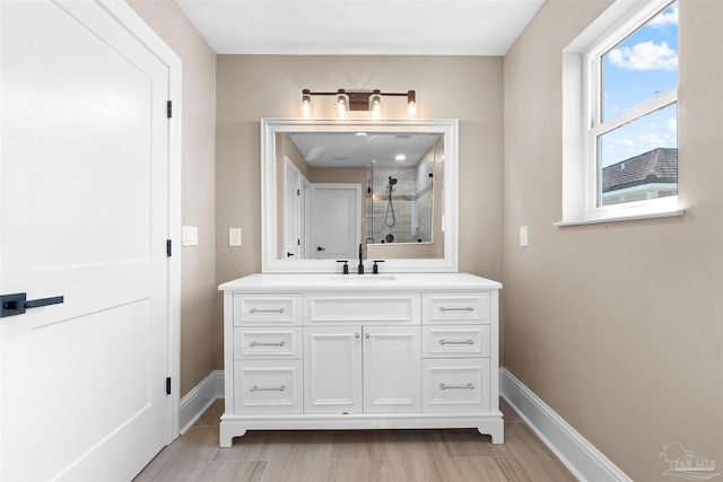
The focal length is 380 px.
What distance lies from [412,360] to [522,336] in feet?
2.76

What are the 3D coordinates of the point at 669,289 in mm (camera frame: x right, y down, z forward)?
(1035, 163, 1285)

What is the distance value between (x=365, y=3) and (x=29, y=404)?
232 centimetres

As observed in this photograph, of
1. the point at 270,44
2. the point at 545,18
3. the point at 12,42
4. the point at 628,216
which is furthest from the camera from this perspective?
the point at 270,44

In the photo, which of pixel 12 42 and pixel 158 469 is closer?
pixel 12 42

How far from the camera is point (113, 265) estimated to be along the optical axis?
1609 millimetres

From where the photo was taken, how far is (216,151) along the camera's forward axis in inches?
105

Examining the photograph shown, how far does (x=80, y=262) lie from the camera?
1.44 m

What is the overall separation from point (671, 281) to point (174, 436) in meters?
2.39

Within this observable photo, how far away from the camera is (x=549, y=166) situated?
81.4 inches

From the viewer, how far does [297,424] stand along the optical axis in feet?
6.60

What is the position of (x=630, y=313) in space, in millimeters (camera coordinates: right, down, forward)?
(1036, 278, 1469)

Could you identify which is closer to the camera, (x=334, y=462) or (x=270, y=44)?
(x=334, y=462)

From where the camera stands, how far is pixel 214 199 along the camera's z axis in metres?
2.64

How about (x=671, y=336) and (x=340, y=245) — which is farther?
(x=340, y=245)

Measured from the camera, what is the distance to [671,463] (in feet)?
4.20

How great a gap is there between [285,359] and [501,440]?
4.02 feet

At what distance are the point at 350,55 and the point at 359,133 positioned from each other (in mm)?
542

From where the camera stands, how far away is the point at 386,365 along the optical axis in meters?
2.04

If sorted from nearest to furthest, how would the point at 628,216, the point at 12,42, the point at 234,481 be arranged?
the point at 12,42 → the point at 628,216 → the point at 234,481

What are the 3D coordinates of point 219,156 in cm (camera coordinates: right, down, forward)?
(-99, -59, 266)

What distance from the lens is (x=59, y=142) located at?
1.33 meters

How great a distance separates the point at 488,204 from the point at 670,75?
4.53 ft
